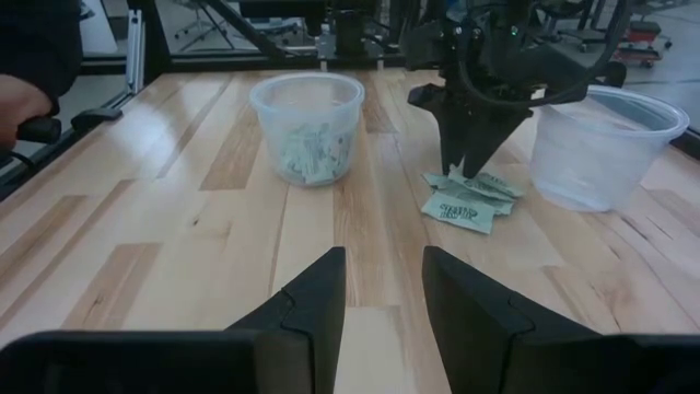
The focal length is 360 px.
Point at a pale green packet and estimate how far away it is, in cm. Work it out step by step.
Pixel: (470, 215)
Opposite edges: (426, 202), (492, 221)
Apparent size = sqrt((492 - 426)^2 + (221 - 202)^2) = 69 px
Real size ≈ 5.9 cm
Distance from the camera = focal length * real size / apparent size = 360 * 5.9 / 69 = 30.8 cm
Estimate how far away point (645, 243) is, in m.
0.287
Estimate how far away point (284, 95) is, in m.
0.356
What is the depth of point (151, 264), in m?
0.272
